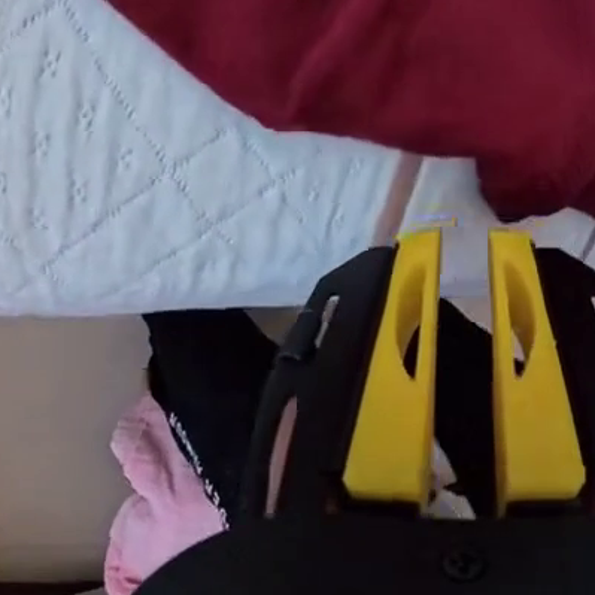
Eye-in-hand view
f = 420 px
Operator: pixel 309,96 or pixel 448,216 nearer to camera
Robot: Closer: pixel 309,96
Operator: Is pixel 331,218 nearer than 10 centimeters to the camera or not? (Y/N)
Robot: N
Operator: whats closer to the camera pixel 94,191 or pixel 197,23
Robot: It's pixel 197,23.
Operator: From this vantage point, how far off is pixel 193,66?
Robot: Pixel 193,66 sits about 14 centimeters away.
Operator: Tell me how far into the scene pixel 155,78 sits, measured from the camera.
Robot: I'd estimate 14 centimeters.
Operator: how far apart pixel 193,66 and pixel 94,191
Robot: About 6 centimeters.
